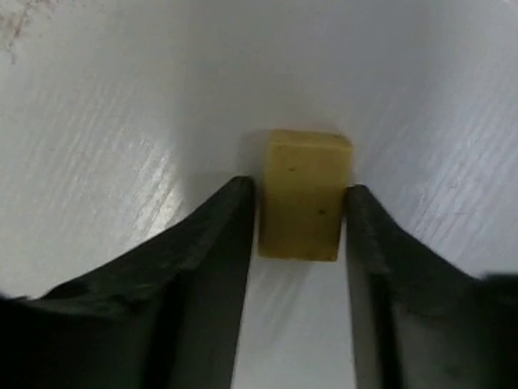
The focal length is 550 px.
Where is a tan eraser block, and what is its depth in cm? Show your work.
Position in the image: (308, 165)
Endpoints: (298, 258), (311, 133)
Apparent size = sqrt((311 - 298)**2 + (258 - 133)**2) = 126 px
Physical size ~ 3.4 cm
Depth = focal length * physical size / apparent size = 550 * 3.4 / 126 = 14.8 cm
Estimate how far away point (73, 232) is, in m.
0.151
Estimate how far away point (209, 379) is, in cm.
9.4
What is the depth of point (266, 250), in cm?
14.6
